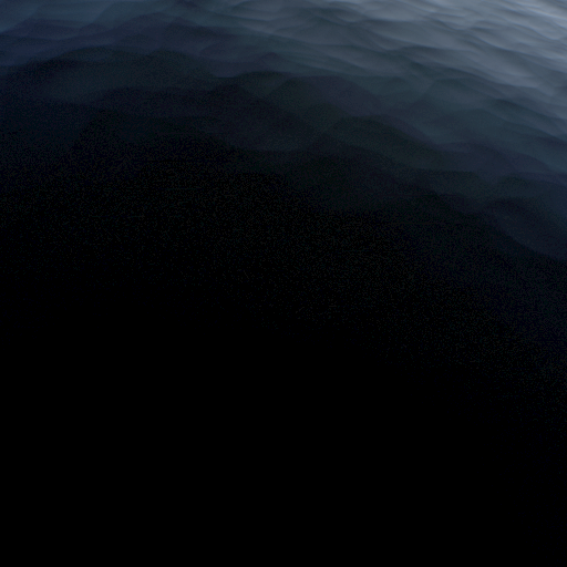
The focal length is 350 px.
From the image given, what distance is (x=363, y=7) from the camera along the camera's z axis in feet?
81.3

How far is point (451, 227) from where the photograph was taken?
44.7 feet

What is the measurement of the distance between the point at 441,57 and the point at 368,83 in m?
7.50

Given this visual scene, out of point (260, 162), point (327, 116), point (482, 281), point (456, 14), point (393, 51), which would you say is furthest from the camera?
point (456, 14)

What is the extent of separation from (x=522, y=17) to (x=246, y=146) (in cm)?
3179

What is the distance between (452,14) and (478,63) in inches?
311

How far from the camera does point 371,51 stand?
69.1ft

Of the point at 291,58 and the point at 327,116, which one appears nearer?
the point at 327,116

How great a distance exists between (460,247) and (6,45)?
68.5ft

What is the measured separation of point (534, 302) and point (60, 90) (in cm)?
1980

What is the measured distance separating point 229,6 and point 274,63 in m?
6.80

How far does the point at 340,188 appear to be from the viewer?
45.2 ft

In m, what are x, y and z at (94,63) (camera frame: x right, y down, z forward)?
(-8.46, -9.91, 15.67)

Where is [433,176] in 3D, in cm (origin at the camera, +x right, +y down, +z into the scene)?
(649, -467, 1521)

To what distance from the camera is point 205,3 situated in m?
20.9

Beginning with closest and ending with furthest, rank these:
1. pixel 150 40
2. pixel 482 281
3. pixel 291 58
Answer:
pixel 482 281
pixel 150 40
pixel 291 58

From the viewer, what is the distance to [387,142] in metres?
16.1

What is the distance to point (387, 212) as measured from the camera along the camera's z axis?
1348 centimetres

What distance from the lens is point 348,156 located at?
590 inches

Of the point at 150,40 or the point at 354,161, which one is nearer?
the point at 354,161

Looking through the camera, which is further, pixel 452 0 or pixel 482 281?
pixel 452 0

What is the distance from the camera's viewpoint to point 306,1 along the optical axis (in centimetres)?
2358

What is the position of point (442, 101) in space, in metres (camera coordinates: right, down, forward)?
(8.68, -10.01, 19.12)
